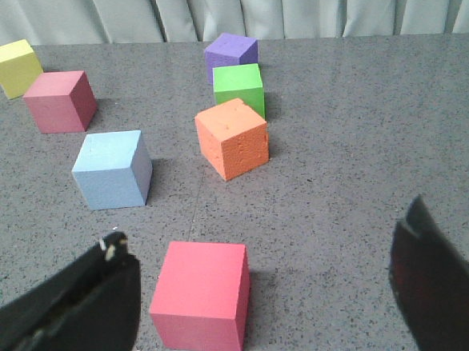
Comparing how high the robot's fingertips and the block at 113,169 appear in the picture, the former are lower.
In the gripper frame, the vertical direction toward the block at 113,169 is down.
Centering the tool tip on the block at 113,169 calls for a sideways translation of 14.5cm left.
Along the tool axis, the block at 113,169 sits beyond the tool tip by 26.4cm.
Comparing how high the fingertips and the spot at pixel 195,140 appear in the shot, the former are lower.
